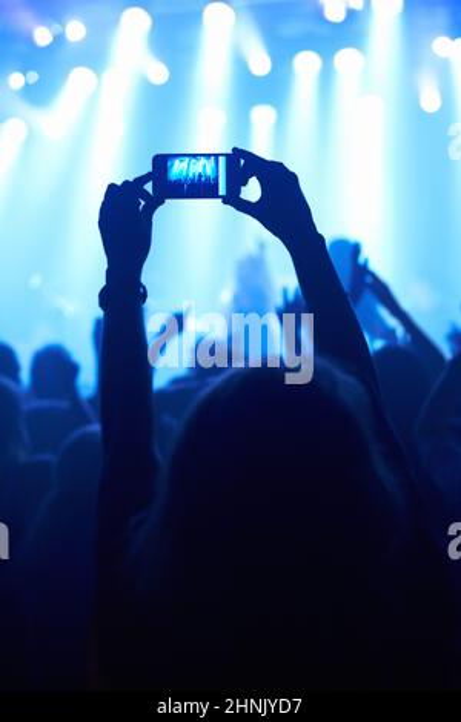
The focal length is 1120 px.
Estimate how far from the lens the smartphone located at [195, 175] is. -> 157.1 centimeters
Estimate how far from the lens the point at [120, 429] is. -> 123.6 centimeters
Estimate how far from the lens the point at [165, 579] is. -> 111.8 centimeters
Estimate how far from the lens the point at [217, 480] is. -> 111.7 centimeters
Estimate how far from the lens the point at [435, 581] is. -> 122.5 centimeters
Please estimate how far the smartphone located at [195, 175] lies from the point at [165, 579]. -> 65.8 centimeters
